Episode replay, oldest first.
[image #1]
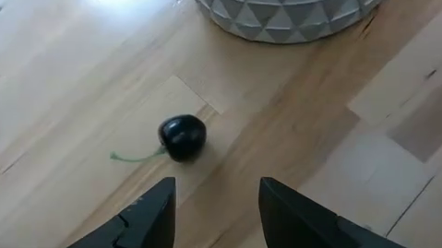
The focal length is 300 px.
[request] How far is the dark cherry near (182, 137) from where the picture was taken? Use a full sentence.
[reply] Along the camera's viewing axis, the dark cherry near (182, 137) is 14.7 cm out.
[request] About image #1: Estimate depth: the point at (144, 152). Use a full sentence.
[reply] Along the camera's viewing axis, the point at (144, 152) is 16.7 cm out.
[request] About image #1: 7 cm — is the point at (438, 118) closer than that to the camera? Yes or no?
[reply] No
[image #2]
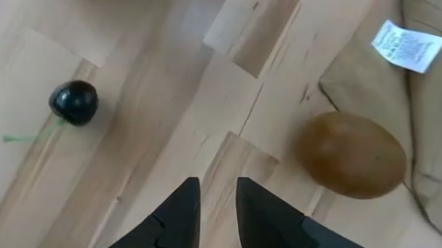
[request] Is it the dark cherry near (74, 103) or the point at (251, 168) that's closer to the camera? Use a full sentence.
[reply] Between the dark cherry near (74, 103) and the point at (251, 168), the one closer to the camera is the dark cherry near (74, 103).
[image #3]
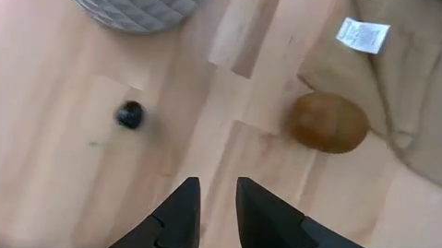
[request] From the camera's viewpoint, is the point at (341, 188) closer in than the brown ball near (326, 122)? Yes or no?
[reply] No
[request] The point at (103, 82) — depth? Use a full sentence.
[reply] Looking through the camera, the point at (103, 82) is about 25.7 cm away.
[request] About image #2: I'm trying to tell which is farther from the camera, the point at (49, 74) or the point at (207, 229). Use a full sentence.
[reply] From the camera's viewpoint, the farther of the point at (49, 74) and the point at (207, 229) is the point at (207, 229).
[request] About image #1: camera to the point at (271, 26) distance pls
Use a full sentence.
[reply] The camera sees the point at (271, 26) at a depth of 16.4 cm.
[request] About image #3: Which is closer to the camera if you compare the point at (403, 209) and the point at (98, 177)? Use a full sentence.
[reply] Of the point at (403, 209) and the point at (98, 177), the shallower in depth is the point at (98, 177).
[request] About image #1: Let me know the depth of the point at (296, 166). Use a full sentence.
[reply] The point at (296, 166) is at a depth of 15.3 cm.
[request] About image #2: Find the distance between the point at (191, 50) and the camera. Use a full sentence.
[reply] The point at (191, 50) lies at roughly 19.1 cm from the camera.
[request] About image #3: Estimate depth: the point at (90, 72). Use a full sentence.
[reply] The camera is separated from the point at (90, 72) by 25.5 cm.
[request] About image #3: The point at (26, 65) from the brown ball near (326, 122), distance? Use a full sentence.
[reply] The segment joining the point at (26, 65) and the brown ball near (326, 122) has a length of 26.0 cm.
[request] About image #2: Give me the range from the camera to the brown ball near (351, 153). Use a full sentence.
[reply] The depth of the brown ball near (351, 153) is 18.8 cm.
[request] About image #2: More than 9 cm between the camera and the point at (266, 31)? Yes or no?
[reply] Yes
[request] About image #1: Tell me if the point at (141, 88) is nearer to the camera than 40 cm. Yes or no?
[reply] Yes
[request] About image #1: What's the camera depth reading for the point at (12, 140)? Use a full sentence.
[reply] From the lens, the point at (12, 140) is about 18.4 cm away.
